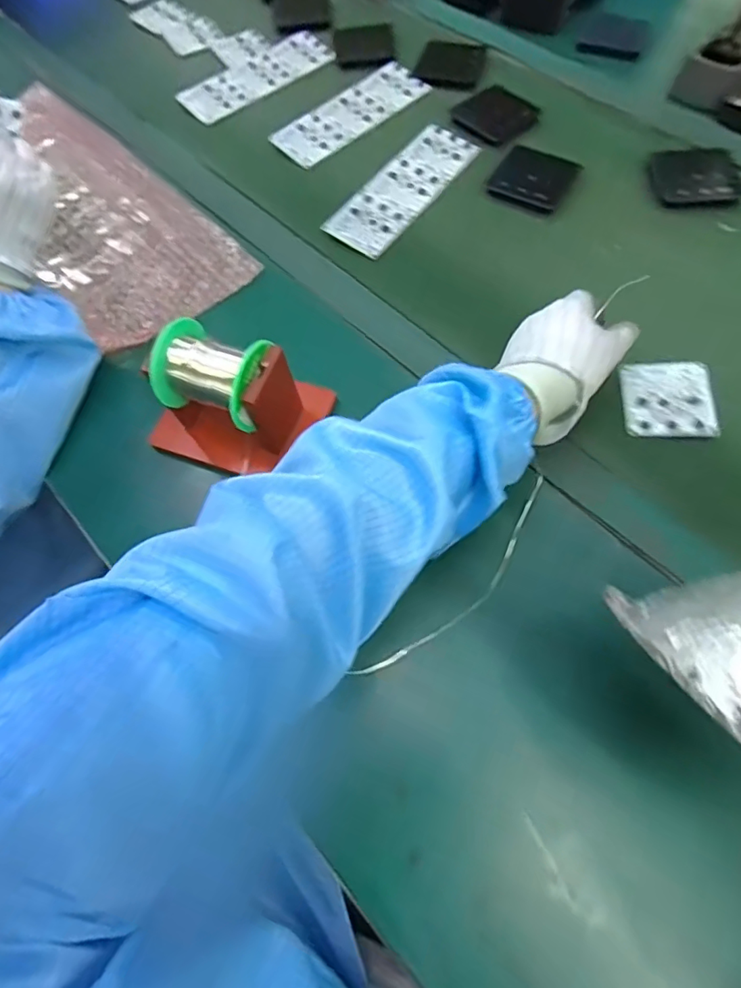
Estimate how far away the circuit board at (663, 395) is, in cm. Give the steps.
Endpoints: (621, 398), (713, 398)
Real size ≈ 7.8 cm
Apparent size = 713 − 621 = 92 px
Focal length ≈ 530 px
Distance = focal length × real size ÷ apparent size = 530 × 7.8 ÷ 92 = 44.9 cm
